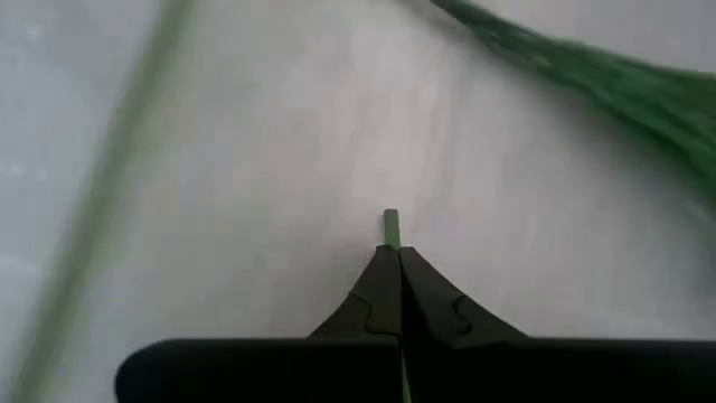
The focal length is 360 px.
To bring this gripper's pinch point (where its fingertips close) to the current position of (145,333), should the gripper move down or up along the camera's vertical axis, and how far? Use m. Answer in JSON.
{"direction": "down", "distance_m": 0.024}

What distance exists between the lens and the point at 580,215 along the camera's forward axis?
0.141 m

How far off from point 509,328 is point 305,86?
0.117 metres

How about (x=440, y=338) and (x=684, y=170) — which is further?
(x=684, y=170)

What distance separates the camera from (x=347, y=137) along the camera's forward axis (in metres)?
0.140

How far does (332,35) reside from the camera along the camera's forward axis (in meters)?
0.150

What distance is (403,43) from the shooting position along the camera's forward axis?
0.152 metres

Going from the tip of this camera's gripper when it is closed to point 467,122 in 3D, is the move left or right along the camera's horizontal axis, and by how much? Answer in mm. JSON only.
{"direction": "right", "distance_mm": 31}

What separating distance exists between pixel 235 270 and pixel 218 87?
0.071 metres

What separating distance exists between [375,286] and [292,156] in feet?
0.246

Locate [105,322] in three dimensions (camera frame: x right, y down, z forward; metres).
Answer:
(-0.085, 0.039, 0.118)

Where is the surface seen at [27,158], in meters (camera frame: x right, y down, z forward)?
(-0.120, -0.016, 0.128)

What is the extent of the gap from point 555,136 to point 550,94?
19mm

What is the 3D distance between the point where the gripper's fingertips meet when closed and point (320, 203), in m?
0.041

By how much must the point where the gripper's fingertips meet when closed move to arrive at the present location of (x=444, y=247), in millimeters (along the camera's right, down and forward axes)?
(19, -2, 24)

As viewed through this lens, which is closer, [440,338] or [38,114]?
[440,338]

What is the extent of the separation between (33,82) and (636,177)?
239 mm

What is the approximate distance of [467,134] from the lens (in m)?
0.145

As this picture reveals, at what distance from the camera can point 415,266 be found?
89mm

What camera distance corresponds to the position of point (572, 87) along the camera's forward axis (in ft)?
0.504

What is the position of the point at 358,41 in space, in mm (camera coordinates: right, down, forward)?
(-2, -68, 150)

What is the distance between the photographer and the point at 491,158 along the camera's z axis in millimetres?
143

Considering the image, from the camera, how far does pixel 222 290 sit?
0.405 feet
